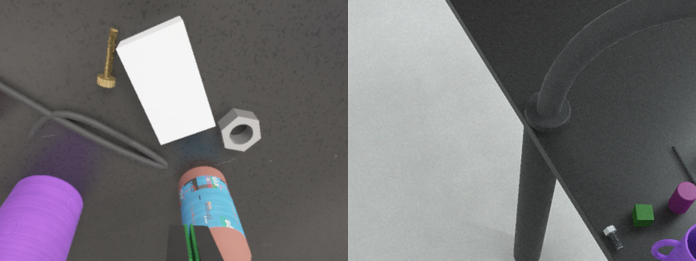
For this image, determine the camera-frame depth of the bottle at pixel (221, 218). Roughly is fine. 20 centimeters
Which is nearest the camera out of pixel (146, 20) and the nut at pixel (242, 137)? pixel (146, 20)
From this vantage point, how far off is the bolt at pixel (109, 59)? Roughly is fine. 20 centimeters
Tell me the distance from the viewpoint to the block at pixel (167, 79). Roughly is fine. 19 centimeters
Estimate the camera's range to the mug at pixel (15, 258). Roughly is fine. 18 centimeters
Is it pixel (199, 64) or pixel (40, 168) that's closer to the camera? pixel (199, 64)
